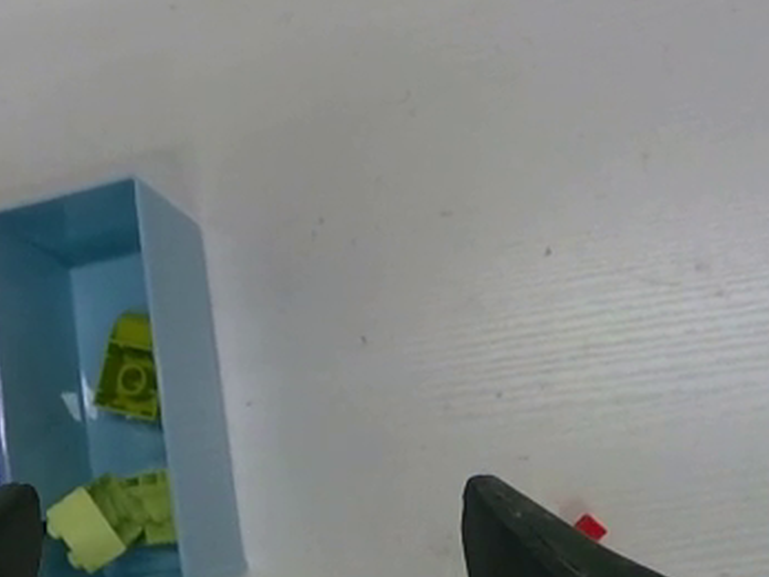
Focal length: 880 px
Relative to the camera, the light blue bin at <87, 257> sits at a depth of 41.7 cm.
